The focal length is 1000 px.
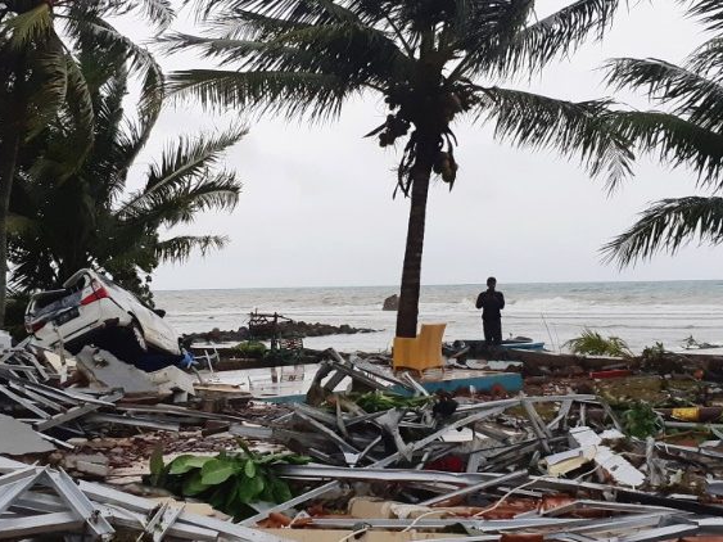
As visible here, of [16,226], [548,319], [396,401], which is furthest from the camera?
[548,319]

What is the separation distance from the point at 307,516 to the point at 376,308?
171 ft

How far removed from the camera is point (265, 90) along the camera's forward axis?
530 inches

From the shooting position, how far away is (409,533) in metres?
4.36

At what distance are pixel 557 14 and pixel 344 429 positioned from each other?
950 centimetres

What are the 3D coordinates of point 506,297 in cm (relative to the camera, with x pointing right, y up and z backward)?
(946, -172, -6484)

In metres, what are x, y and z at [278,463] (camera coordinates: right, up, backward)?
(-0.45, -1.04, -5.42)

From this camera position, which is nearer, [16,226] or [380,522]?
[380,522]

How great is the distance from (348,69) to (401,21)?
1.09m

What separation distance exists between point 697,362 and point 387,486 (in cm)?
948

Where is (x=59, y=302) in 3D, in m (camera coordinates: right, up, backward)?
(-3.34, -0.35, -11.06)

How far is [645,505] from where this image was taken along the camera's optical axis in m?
4.70

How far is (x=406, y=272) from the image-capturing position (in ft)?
50.2

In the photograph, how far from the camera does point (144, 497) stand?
200 inches

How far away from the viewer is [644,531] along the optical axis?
4319 millimetres

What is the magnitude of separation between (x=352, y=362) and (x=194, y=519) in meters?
3.78

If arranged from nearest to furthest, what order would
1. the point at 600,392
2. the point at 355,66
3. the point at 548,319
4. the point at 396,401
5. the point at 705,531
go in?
the point at 705,531
the point at 396,401
the point at 600,392
the point at 355,66
the point at 548,319

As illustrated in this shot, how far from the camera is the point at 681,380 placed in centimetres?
1279

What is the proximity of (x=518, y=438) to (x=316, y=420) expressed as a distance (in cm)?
129

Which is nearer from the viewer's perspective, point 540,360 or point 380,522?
point 380,522

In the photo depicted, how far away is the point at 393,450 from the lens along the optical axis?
5990mm

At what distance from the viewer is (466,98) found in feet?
48.6

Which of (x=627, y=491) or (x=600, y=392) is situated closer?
(x=627, y=491)
